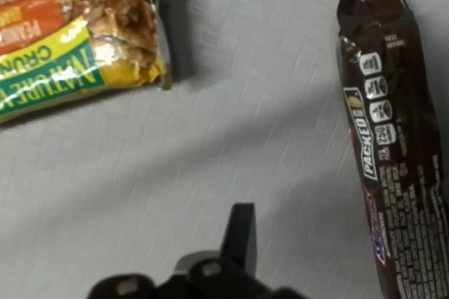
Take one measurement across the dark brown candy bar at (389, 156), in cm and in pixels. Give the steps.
Actual size ≈ 3.2 cm
Edge pixels: (357, 163), (440, 147)
Apparent size = √((440 − 357)² + (163 − 147)²) = 85 px
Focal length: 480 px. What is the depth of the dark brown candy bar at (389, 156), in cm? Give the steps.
Depth = focal length × actual size ÷ apparent size = 480 × 3.2 ÷ 85 = 18.1 cm
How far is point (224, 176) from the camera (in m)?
0.207
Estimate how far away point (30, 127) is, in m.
0.201
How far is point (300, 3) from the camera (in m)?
0.189
